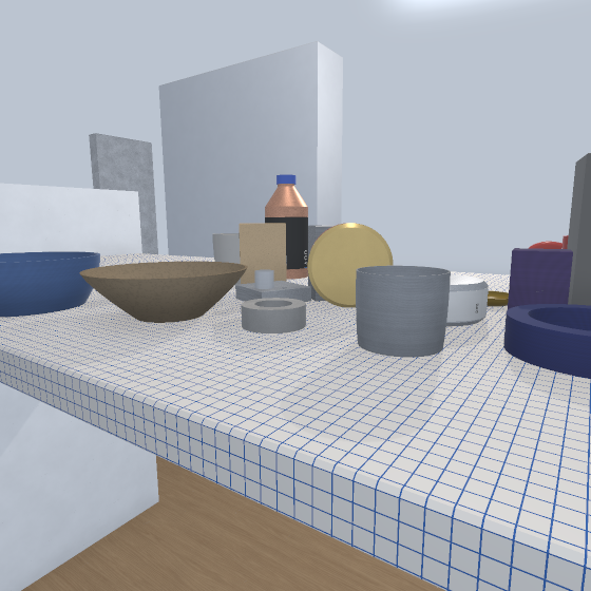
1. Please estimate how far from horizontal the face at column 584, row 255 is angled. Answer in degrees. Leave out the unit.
90
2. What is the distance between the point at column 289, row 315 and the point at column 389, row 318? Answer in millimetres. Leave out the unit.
92
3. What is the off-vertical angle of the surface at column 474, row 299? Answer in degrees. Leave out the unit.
0
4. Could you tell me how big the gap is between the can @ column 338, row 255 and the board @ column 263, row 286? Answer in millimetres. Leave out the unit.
11
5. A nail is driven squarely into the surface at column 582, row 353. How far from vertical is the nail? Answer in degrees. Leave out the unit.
90
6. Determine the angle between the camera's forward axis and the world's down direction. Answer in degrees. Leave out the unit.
80
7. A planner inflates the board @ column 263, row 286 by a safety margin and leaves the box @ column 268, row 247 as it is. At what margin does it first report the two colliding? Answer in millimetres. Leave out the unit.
7
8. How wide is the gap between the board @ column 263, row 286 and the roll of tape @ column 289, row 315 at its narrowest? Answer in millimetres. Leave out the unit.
53
